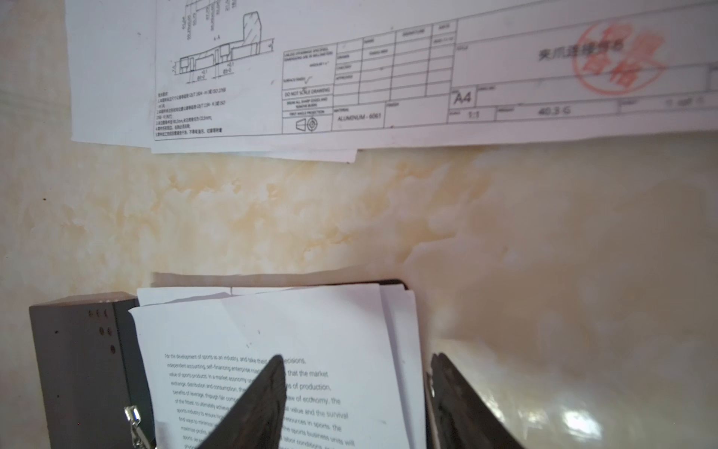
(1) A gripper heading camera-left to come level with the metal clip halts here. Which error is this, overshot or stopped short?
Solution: stopped short
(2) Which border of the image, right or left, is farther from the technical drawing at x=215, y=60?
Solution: right
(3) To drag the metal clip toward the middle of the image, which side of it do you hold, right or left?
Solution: right
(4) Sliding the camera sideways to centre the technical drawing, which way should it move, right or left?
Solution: left
